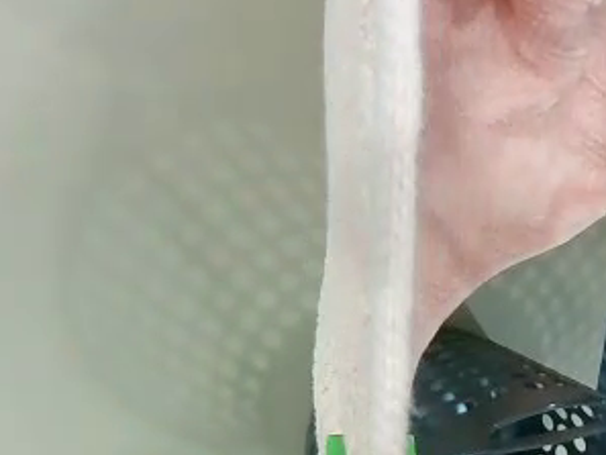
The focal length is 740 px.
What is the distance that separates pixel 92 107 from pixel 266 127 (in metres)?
0.121

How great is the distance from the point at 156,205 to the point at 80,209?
0.174 ft

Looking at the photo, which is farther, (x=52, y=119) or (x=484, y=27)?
(x=484, y=27)

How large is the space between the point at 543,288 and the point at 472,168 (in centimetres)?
13.1

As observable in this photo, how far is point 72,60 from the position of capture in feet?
1.558

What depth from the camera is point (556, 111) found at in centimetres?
53.6

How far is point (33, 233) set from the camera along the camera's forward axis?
49.2cm

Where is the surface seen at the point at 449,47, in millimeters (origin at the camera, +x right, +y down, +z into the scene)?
(105, -132, 520)

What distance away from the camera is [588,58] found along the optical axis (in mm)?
512

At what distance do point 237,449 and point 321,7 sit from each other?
33.9cm

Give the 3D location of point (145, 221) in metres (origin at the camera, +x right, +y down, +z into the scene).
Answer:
(-0.110, -0.005, 0.508)

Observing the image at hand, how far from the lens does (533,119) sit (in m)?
0.539

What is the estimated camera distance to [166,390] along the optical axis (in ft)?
1.761

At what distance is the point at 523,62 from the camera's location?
52.6 centimetres

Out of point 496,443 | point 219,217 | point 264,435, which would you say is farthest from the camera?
point 264,435

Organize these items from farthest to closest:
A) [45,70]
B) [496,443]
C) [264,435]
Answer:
[264,435] → [45,70] → [496,443]

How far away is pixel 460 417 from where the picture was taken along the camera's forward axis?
1.263 feet

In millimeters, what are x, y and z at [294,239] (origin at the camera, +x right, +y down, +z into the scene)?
(-6, 9, 534)

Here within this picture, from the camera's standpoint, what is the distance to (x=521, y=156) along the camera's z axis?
54.4 cm

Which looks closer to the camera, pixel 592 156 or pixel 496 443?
pixel 496 443

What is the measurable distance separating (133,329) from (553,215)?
0.334 metres

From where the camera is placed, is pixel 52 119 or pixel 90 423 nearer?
pixel 52 119

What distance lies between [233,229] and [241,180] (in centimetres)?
3.5
